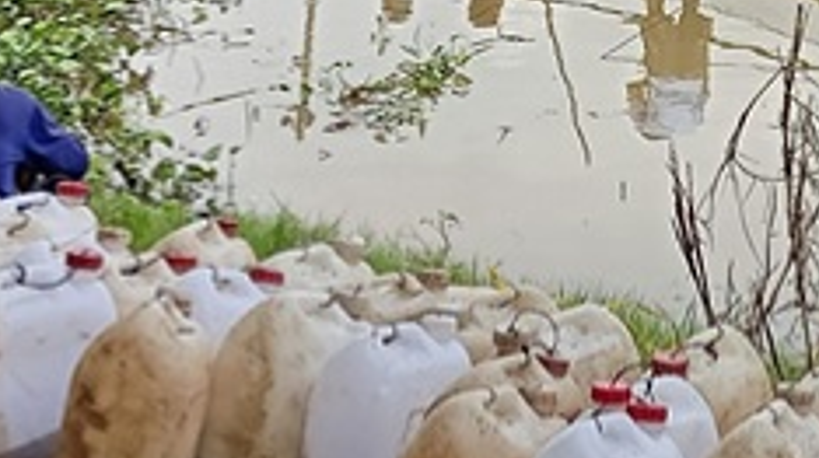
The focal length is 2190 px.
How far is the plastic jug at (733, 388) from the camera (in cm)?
312.1
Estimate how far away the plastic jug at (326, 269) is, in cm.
335.4
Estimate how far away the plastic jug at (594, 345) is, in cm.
313.7
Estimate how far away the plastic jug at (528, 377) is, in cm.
282.0
